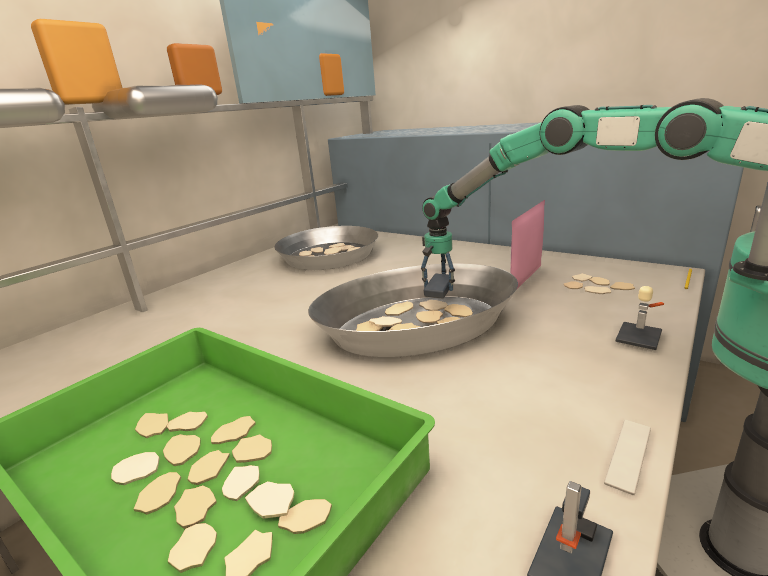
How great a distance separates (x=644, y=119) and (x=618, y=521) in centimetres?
85.0

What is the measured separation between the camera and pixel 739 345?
3.046 feet

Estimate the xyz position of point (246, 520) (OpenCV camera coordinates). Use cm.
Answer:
(-27.0, 45.6, 86.1)

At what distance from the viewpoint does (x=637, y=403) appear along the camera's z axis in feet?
3.59

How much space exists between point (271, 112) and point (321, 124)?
41.8 centimetres

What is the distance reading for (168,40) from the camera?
2053mm

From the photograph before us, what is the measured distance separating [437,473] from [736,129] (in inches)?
36.94

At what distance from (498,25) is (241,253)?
2002 millimetres

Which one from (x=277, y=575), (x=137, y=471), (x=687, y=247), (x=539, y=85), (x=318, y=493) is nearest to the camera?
(x=277, y=575)

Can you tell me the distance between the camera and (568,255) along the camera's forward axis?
210.4 centimetres

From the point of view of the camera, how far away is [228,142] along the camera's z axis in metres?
2.39

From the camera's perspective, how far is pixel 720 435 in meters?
2.01

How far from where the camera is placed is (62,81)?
149.8 centimetres

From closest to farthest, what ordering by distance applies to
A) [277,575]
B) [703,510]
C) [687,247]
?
[277,575]
[703,510]
[687,247]

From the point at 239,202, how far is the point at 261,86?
0.65 m

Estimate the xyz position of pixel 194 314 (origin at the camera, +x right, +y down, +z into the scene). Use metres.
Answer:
(-0.788, 0.110, 1.823)

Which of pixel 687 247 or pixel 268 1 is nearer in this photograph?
pixel 687 247

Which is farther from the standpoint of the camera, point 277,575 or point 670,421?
point 670,421

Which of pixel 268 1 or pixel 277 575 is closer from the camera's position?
pixel 277 575

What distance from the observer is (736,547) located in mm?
1125

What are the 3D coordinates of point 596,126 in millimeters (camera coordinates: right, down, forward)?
(520, -395, 1072)

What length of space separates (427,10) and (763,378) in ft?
8.96

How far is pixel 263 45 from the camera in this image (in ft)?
6.97
